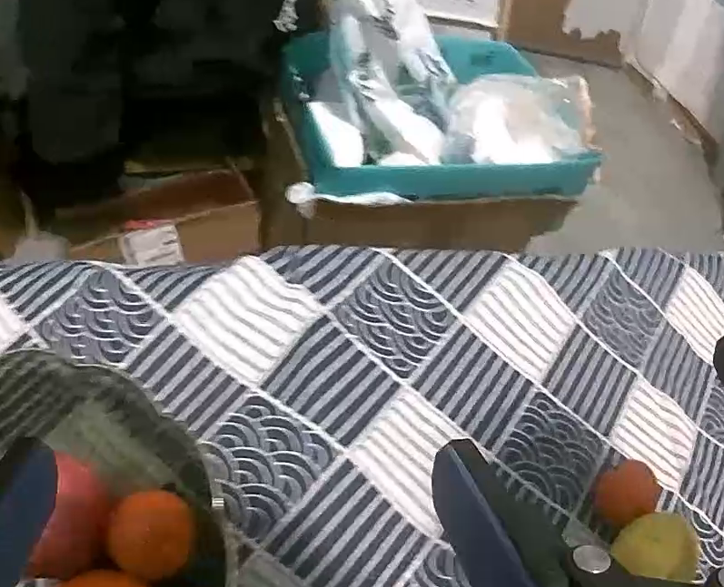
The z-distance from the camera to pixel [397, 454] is 32.5 centimetres.
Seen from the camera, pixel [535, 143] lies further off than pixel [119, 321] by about 28.9 centimetres.
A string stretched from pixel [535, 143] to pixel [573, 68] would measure 131.8 centimetres.
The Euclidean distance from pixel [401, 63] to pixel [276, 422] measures 41.0 centimetres.
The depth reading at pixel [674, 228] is 122.6 centimetres.
